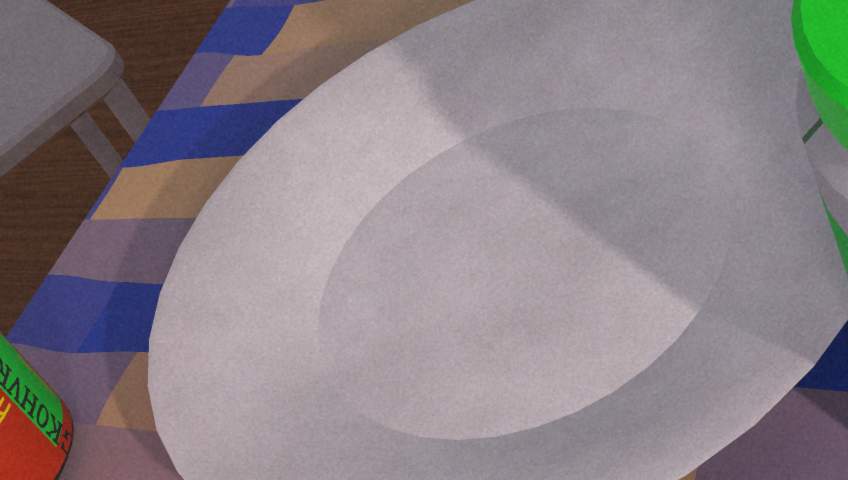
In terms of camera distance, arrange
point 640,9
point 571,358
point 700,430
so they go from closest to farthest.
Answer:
point 700,430 < point 571,358 < point 640,9

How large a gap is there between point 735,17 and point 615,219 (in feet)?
0.213

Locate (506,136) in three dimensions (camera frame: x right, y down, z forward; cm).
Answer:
(2.3, -2.9, 41.4)

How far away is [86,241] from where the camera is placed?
0.471 meters

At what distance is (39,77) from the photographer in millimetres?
1565

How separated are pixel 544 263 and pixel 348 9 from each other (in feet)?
0.539

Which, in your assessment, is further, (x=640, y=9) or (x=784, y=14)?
(x=640, y=9)

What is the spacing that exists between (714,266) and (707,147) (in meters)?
0.041

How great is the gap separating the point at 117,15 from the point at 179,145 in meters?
2.211

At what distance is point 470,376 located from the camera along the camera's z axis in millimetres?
357

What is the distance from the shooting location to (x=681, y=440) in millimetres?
303

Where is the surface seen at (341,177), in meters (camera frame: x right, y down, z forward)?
(-0.023, -0.018, 0.423)

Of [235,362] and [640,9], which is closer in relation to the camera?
[235,362]

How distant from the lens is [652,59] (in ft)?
1.319

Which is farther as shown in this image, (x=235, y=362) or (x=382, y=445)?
(x=235, y=362)

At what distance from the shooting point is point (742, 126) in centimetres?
37.2

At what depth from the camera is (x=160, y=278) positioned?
0.442 meters

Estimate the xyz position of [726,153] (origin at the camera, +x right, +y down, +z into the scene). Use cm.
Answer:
(7.5, -2.1, 37.2)

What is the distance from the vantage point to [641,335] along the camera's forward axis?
0.343m

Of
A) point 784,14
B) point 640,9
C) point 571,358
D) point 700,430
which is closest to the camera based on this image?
point 700,430

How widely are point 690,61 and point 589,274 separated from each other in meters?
0.070

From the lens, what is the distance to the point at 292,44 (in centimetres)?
50.3

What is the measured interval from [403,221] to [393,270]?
18 millimetres
